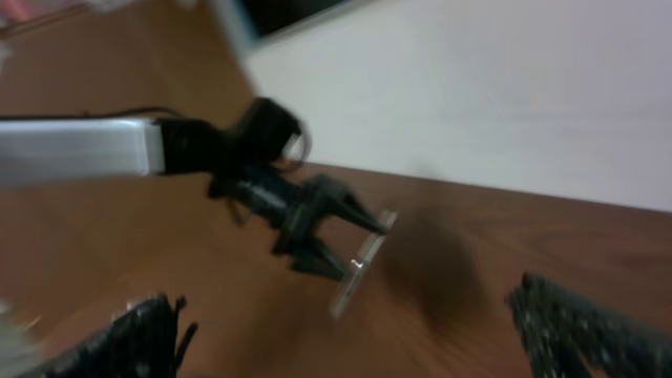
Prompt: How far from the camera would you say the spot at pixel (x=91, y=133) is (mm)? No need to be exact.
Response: 303 mm

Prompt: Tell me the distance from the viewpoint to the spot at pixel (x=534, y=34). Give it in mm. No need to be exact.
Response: 428 mm

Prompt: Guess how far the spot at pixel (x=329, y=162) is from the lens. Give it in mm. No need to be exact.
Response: 964 mm

